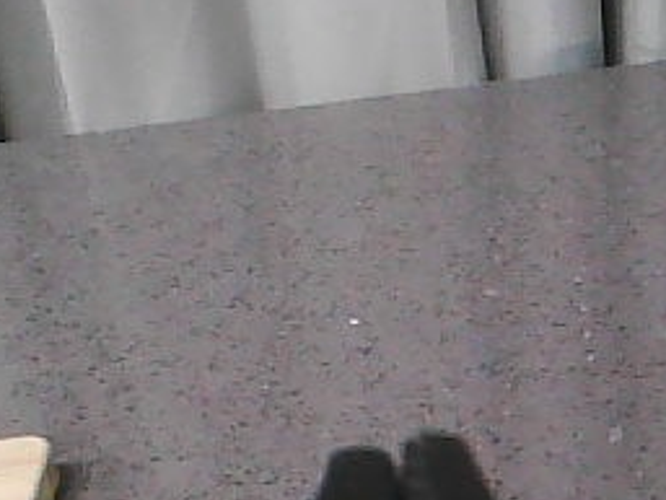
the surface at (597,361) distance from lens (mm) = 495
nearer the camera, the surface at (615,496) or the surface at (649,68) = surface at (615,496)
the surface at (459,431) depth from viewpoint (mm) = 468
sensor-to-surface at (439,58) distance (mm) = 742
